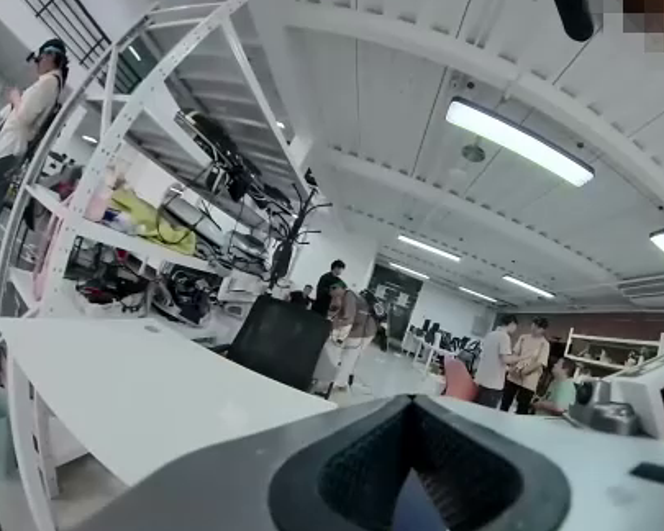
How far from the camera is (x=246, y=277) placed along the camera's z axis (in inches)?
69.64

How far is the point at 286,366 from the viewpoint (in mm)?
1323

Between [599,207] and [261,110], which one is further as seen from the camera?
[599,207]

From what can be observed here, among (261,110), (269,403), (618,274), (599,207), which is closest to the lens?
(269,403)

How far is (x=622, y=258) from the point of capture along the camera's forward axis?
1.889 meters

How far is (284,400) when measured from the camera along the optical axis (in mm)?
739

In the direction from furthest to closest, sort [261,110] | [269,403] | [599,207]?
1. [599,207]
2. [261,110]
3. [269,403]

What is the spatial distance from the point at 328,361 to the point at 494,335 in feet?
5.905

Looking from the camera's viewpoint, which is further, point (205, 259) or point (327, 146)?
point (327, 146)

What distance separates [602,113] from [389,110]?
183.4 cm

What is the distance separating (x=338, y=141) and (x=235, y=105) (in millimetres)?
2004

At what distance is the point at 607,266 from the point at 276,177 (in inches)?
182.01

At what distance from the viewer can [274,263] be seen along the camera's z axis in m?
1.783

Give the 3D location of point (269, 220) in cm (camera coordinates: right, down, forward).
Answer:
(-42.2, -30.0, 170.4)

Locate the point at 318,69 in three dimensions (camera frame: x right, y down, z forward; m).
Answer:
(-0.219, -1.809, 2.034)

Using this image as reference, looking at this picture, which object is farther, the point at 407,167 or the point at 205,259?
the point at 407,167

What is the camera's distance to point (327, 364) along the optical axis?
1655 millimetres

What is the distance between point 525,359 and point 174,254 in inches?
134.89

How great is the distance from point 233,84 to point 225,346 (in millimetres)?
1345

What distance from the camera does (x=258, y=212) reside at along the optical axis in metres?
1.612

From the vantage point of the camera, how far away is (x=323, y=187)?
12.731ft

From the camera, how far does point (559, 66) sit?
0.878 meters

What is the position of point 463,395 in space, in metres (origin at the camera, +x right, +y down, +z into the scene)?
(1.454, 1.549, 2.384)
